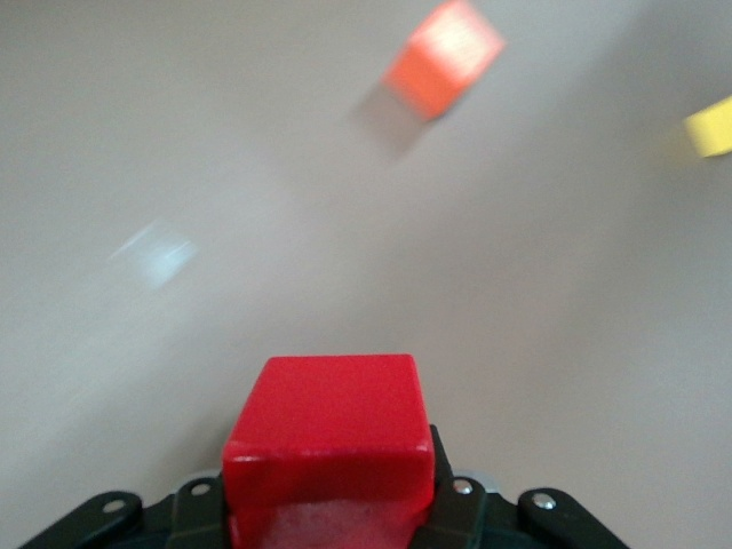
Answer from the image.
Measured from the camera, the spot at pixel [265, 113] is 29 cm away.
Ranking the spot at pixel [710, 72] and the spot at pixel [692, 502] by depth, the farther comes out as the spot at pixel [710, 72].
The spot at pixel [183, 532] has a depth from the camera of 9 cm.
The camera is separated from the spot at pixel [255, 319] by 26 cm.
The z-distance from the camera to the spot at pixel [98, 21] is 26 cm.
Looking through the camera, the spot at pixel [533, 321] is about 34 cm away.
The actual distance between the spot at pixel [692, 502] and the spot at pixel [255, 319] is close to 39 cm.
